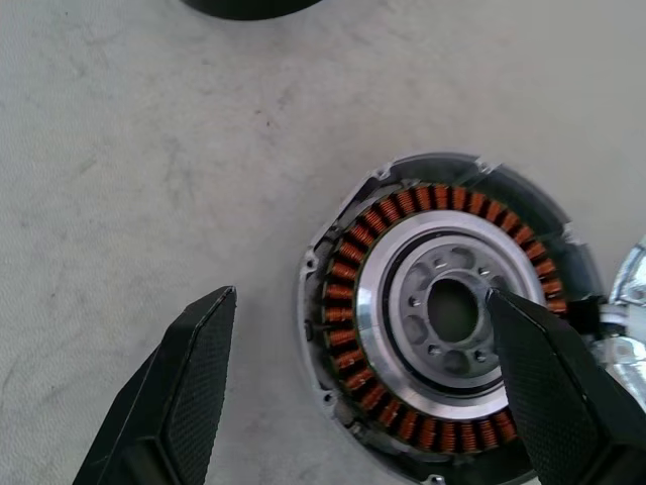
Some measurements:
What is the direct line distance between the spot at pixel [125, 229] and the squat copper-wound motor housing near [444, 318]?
Approx. 102 mm.

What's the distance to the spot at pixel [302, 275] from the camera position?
Approx. 115 mm.

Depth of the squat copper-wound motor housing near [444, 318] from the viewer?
Approx. 123 mm.

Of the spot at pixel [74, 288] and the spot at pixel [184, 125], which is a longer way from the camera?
The spot at pixel [184, 125].

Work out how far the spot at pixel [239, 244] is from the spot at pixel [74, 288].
Approx. 49 mm.

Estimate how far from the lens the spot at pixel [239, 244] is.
Approx. 127 mm.

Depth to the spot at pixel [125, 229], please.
Approx. 122 mm.

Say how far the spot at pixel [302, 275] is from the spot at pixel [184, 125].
Approx. 67 mm.

